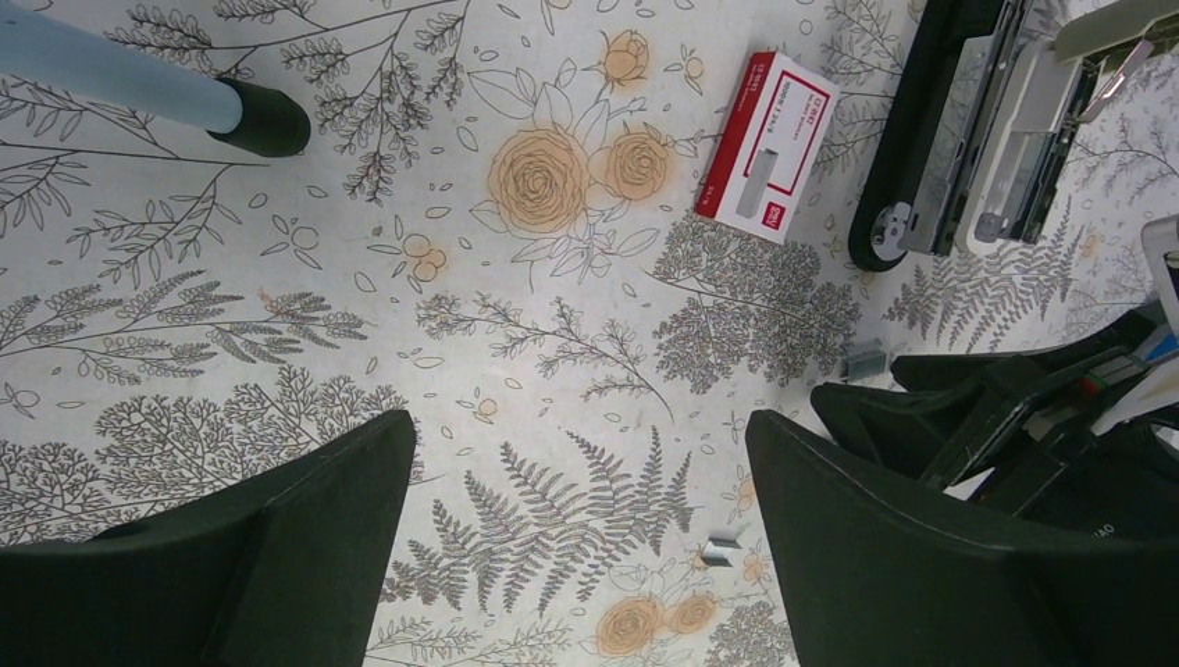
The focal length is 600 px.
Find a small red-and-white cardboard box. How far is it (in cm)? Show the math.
Location: (783, 107)
Edge pixels: (738, 227), (799, 66)
Apparent size = √((799 - 738)² + (227 - 66)²) = 172 px
Actual size ≈ 6.6 cm
Depth = focal length · actual size / apparent size = 600 · 6.6 / 172 = 23.0 cm
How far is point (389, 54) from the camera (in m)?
0.193
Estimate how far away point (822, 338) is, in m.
0.307
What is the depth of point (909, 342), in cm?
33.4
